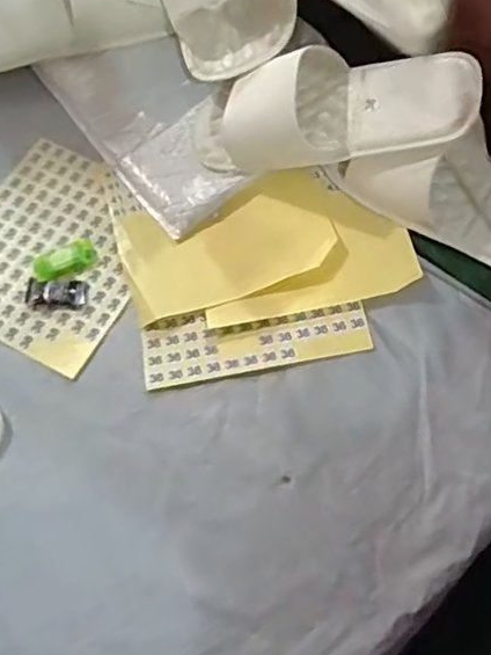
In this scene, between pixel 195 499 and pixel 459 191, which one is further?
pixel 459 191

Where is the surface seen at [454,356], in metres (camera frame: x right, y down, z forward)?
(0.156, 0.021, 0.481)

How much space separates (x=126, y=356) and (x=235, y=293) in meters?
0.09

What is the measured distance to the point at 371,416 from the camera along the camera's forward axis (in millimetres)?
469

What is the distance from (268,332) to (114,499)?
0.16 meters

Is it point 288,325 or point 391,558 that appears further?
point 288,325

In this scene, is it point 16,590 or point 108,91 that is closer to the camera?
point 16,590

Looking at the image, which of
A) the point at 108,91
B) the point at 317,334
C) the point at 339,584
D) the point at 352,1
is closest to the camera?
the point at 352,1

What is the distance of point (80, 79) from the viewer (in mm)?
586

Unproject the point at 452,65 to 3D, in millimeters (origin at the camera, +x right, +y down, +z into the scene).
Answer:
(155, -197, 471)

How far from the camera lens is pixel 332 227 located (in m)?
0.52

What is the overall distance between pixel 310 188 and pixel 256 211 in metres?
0.05

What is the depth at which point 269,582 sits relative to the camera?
0.43m

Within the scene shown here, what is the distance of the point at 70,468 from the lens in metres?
0.48

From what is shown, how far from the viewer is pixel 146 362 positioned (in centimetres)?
50.1

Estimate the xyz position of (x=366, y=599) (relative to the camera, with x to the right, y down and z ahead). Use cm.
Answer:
(7.8, 17.3, 42.9)

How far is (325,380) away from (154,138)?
0.26 meters

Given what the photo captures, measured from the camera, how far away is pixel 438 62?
0.48m

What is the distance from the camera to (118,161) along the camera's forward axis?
57.2 cm

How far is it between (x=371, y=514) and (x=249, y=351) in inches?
5.62

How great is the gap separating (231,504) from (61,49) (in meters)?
0.42

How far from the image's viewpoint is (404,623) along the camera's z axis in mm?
426

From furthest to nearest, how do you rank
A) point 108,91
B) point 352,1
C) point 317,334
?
point 108,91, point 317,334, point 352,1
